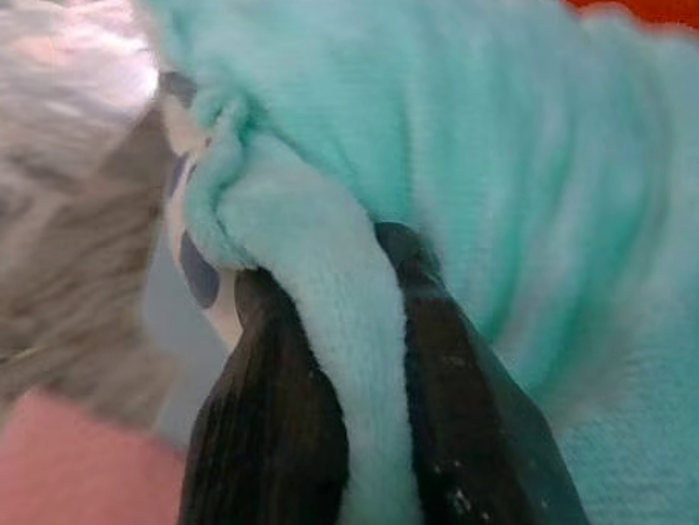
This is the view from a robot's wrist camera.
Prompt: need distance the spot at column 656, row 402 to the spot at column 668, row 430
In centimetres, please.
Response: 0.4

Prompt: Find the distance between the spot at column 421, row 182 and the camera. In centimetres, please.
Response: 10.1

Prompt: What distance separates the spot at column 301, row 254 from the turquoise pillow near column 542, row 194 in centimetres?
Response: 5.4

